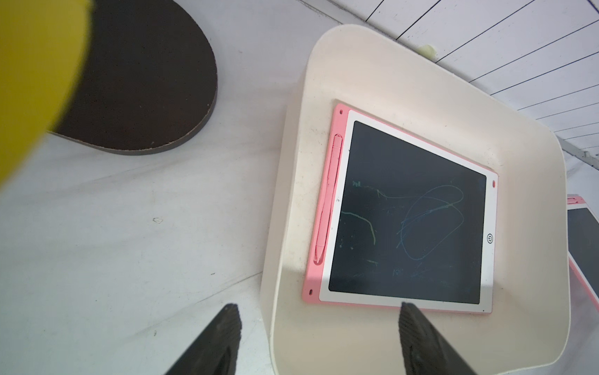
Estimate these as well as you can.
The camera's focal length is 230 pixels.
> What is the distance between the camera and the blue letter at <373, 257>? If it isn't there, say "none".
none
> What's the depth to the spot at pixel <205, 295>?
approximately 7.8 in
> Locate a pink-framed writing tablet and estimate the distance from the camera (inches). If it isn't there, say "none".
<406, 213>, 10.0 in
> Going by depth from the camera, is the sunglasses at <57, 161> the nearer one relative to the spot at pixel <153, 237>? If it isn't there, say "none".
none
